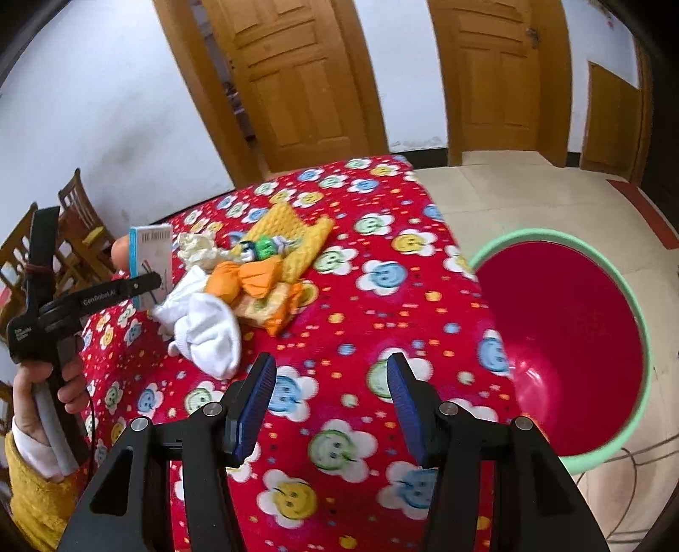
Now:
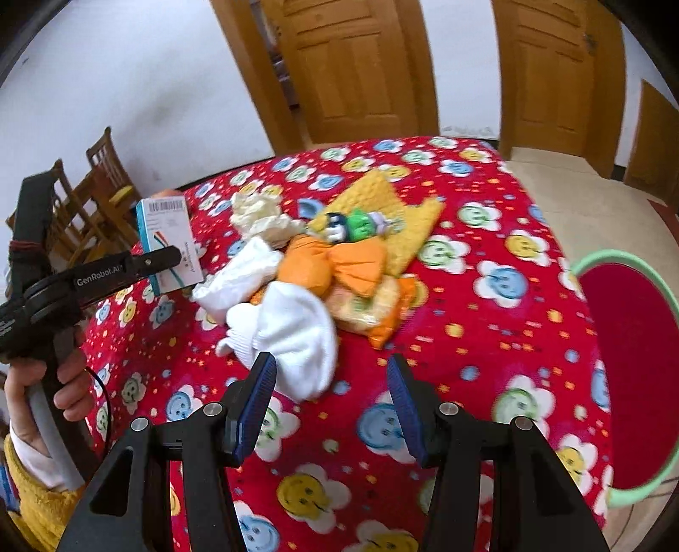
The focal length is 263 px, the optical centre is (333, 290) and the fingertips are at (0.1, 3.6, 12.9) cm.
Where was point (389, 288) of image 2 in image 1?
[281, 291]
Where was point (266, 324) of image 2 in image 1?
[190, 323]
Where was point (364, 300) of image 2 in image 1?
[261, 302]
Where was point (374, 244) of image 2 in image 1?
[272, 260]
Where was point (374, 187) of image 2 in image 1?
[278, 216]
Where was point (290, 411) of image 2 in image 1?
[219, 389]
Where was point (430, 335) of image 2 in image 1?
[317, 324]
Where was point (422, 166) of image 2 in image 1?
[334, 189]
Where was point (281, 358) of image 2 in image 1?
[202, 346]
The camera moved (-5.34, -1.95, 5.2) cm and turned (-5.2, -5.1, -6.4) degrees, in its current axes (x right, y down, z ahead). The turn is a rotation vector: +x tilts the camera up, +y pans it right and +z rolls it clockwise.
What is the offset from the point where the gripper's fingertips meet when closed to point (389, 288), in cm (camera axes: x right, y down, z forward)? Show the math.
Match in image 1: (281, 291)
Lens distortion: small
Corrected for the turn = (281, 291) rotated by (5.2, 5.1, 6.4) degrees = (306, 263)
Disparity in x = 306 - 389 = -83 px
Pixels from centre = 306 - 333 = -27 px
Depth = (focal length * move right - pixels from centre * move ahead) / disparity = (263 * (-5.34) - (-27) * 5.2) / (-83) = (-1404.42 - (-140.4)) / (-83) = -1264.02 / (-83) = 15.2 cm
Right of the camera = (x - centre x) * depth / focal length = (389 - 333) * 15.2 / 263 = 3.2 cm
Down from the camera = (y - centre y) * depth / focal length = (288 - 290) * 15.2 / 263 = -0.1 cm
From the fingertips = (right, down, depth) - fingertips = (3.2, -0.1, 15.2) - (0.1, 3.6, 12.9) = (3.1, -3.7, 2.3) cm
Is that point where the fingertips would close? no
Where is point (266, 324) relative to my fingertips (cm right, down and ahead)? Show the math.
Match in image 1: (190, 323)
Lens distortion: too large to triangulate
Depth by eye ~ 11.6 cm
Right of the camera = (x - centre x) * depth / focal length = (266 - 333) * 11.6 / 263 = -3.0 cm
Down from the camera = (y - centre y) * depth / focal length = (324 - 290) * 11.6 / 263 = 1.5 cm
From the fingertips = (right, down, depth) - fingertips = (-3.0, 1.5, 11.6) - (0.1, 3.6, 12.9) = (-3.1, -2.1, -1.3) cm
Is that point where the fingertips would close? no
